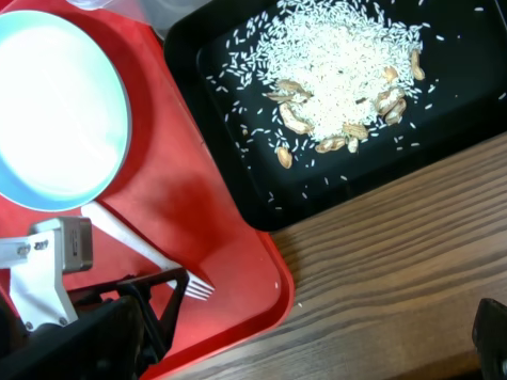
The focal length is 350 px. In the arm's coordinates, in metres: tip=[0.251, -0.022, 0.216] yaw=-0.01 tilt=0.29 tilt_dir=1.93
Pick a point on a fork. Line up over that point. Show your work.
Fork: at (205, 290)
Going straight down, the gripper lands at: (334, 188)
Error right in the picture ~ -0.130 m
Error up in the picture ~ -0.109 m
Picture right, in the arm's axes = (cos(yaw), sin(yaw)) = (cos(-0.01), sin(-0.01)) = (1.000, -0.010)
Picture up, in the arm's axes = (-sin(yaw), cos(yaw)) = (0.010, 1.000)
Move = error right * picture right + error up * picture up = -0.130 * (1.000, -0.010) + (-0.109) * (0.010, 1.000) = (-0.131, -0.108) m
Goal = tip + move = (0.251, -0.022) + (-0.131, -0.108) = (0.120, -0.130) m
Distance to move = sqrt((-0.131)**2 + (-0.108)**2) = 0.170 m
Lined up before the move (within 0.02 m)? 0.170 >= 0.02, so no
